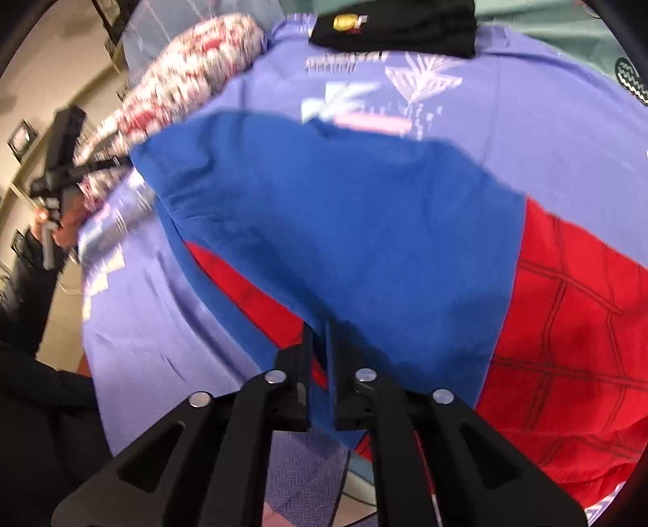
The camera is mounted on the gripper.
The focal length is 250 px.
Input: Give the 3D distance separating the pillow @ (x=190, y=77) and the surface at (x=216, y=271). Answer in centimeters. Reply in plain English.
Output: distance from the pillow @ (x=190, y=77) to the surface at (x=216, y=271) is roughly 58.5 cm
Input: How far into the scene is the surface at (x=273, y=253), counting from the camera in centimeters? Reply in plain English.
Output: The surface at (x=273, y=253) has a depth from the camera of 15.9 cm.
Input: From this vantage point, how far off is the pillow @ (x=190, y=77) in centimeters? Reply in plain English.
Output: The depth of the pillow @ (x=190, y=77) is 42.2 cm.
Input: In terms of depth, which comes first from the camera: the surface at (x=130, y=204) or the surface at (x=174, y=382)? Reply in plain English.
Output: The surface at (x=130, y=204) and the surface at (x=174, y=382) differ in depth, and the closer of them is the surface at (x=174, y=382).
